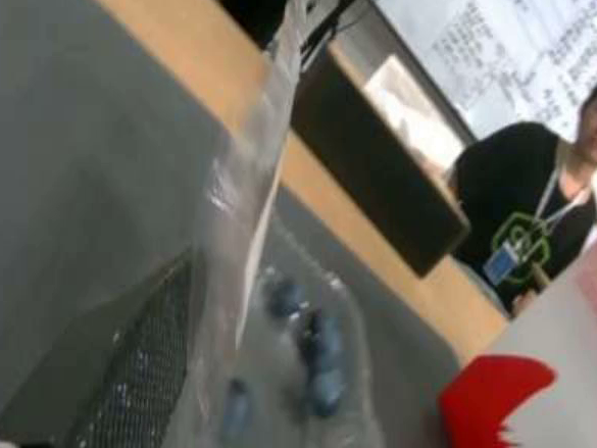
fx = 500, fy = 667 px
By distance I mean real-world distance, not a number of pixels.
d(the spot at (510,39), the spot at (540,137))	84 cm
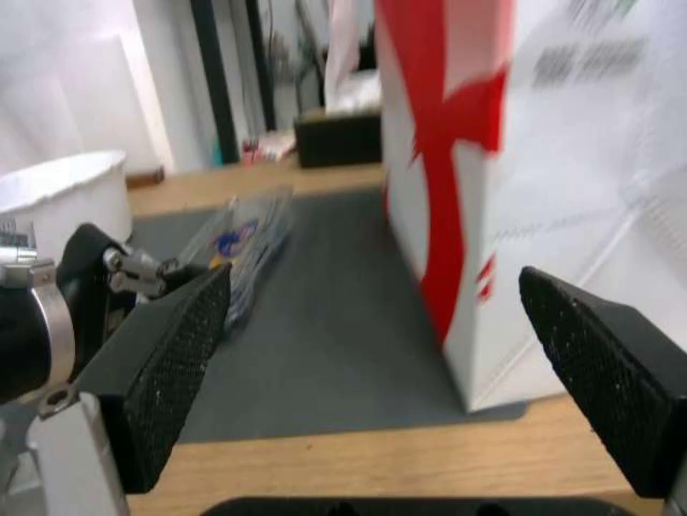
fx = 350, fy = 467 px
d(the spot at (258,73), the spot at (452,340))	135 cm
